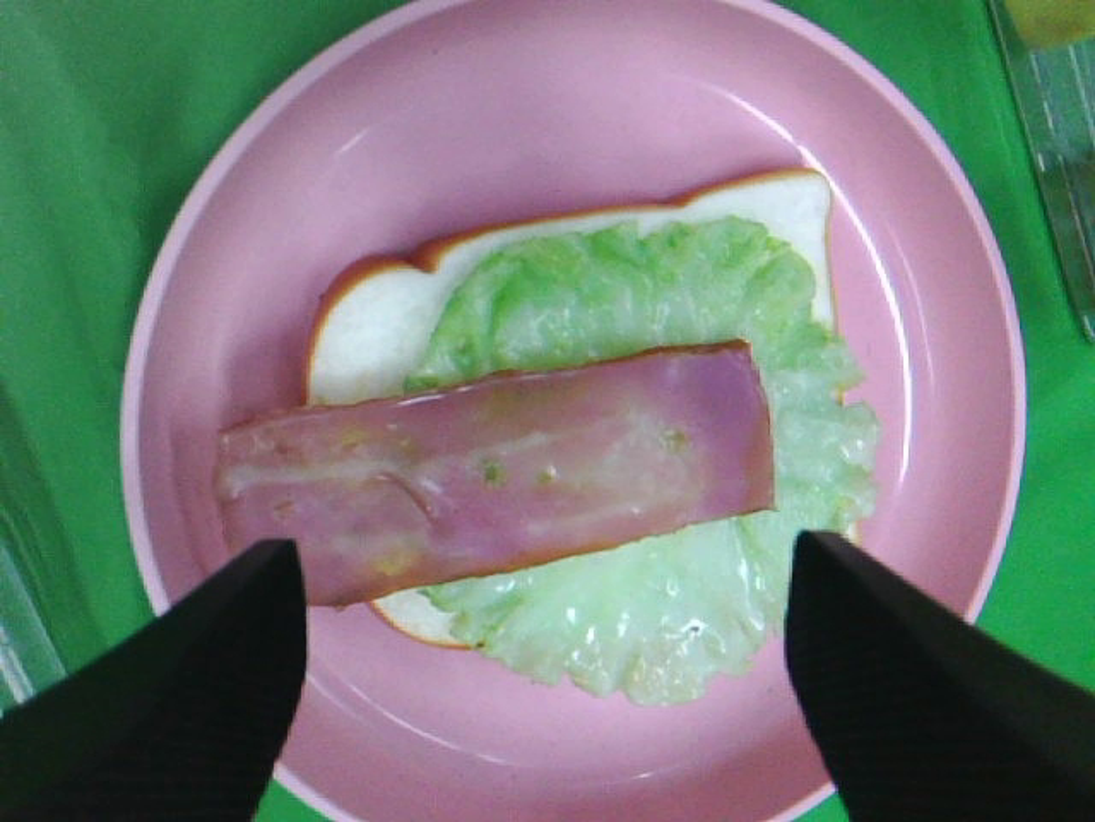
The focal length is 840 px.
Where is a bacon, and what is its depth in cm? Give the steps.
Position in the image: (510, 470)
Edge pixels: (224, 524), (768, 426)
Apparent span = √((768 - 224)² + (524 - 426)²) = 553 px
Physical span ≈ 12.6 cm
Depth = focal length · physical span / apparent span = 840 · 12.6 / 553 = 19.1 cm
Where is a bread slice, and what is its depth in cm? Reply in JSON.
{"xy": [382, 309], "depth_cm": 18.8}
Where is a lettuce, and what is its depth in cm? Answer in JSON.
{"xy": [644, 617], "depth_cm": 20.4}
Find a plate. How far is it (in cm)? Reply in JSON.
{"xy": [457, 115], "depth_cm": 19.7}
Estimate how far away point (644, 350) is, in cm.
19.3
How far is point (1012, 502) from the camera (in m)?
0.216
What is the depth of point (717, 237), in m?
0.197
